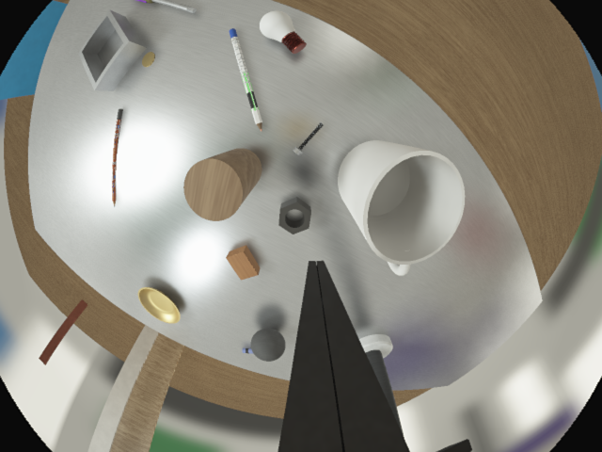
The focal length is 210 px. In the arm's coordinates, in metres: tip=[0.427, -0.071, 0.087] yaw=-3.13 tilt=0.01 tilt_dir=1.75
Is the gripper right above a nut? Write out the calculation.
Nut: pixel (294, 224)
Going straight down, the gripper lands at: (309, 217)
Gap right in the image: about -0.015 m
Gap up in the image: about -0.012 m
Image right, in the arm's axes = (cos(yaw), sin(yaw)) = (cos(-3.13), sin(-3.13)) = (-1.000, -0.012)
Image up, in the arm's axes = (-sin(yaw), cos(yaw)) = (0.012, -1.000)
Move = gap right * image right + gap up * image up = -0.015 * (-1.000, -0.012) + (-0.012) * (0.012, -1.000) = (0.015, 0.012) m
Goal = tip + move = (0.427, -0.071) + (0.015, 0.012) = (0.442, -0.059) m
Distance to move = sqrt(0.015^2 + 0.012^2) = 0.019 m
Lined up (within 0.02 m)? 0.019 < 0.02, so yes
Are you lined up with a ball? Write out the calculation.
Ball: pixel (268, 345)
Going straight down, the gripper lands at: (309, 217)
Gap right in the image: about -0.059 m
Gap up in the image: about -0.191 m
Image right, in the arm's axes = (cos(yaw), sin(yaw)) = (cos(-3.13), sin(-3.13)) = (-1.000, -0.012)
Image up, in the arm's axes = (-sin(yaw), cos(yaw)) = (0.012, -1.000)
Move = gap right * image right + gap up * image up = -0.059 * (-1.000, -0.012) + (-0.191) * (0.012, -1.000) = (0.057, 0.192) m
Goal = tip + move = (0.427, -0.071) + (0.057, 0.192) = (0.484, 0.121) m
Distance to move = sqrt(0.057^2 + 0.192^2) = 0.200 m
Lined up (within 0.02 m)? 0.200 >= 0.02, so no
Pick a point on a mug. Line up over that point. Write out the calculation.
Mug: pixel (402, 200)
Going straight down, the gripper lands at: (309, 217)
Gap right in the image: about 0.107 m
Gap up in the image: about 0.015 m
Image right, in the arm's axes = (cos(yaw), sin(yaw)) = (cos(-3.13), sin(-3.13)) = (-1.000, -0.012)
Image up, in the arm's axes = (-sin(yaw), cos(yaw)) = (0.012, -1.000)
Move = gap right * image right + gap up * image up = 0.107 * (-1.000, -0.012) + 0.015 * (0.012, -1.000) = (-0.107, -0.016) m
Goal = tip + move = (0.427, -0.071) + (-0.107, -0.016) = (0.320, -0.087) m
Distance to move = sqrt((-0.107)^2 + (-0.016)^2) = 0.108 m
Lined up before the move (within 0.02 m)? 0.108 >= 0.02, so no
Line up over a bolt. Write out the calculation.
Bolt: pixel (307, 140)
Going straight down, the gripper lands at: (309, 217)
Gap right in the image: about -0.002 m
Gap up in the image: about 0.076 m
Image right, in the arm's axes = (cos(yaw), sin(yaw)) = (cos(-3.13), sin(-3.13)) = (-1.000, -0.012)
Image up, in the arm's axes = (-sin(yaw), cos(yaw)) = (0.012, -1.000)
Move = gap right * image right + gap up * image up = -0.002 * (-1.000, -0.012) + 0.076 * (0.012, -1.000) = (0.003, -0.076) m
Goal = tip + move = (0.427, -0.071) + (0.003, -0.076) = (0.430, -0.147) m
Distance to move = sqrt(0.003^2 + (-0.076)^2) = 0.076 m
Lined up before the move (within 0.02 m)? 0.076 >= 0.02, so no
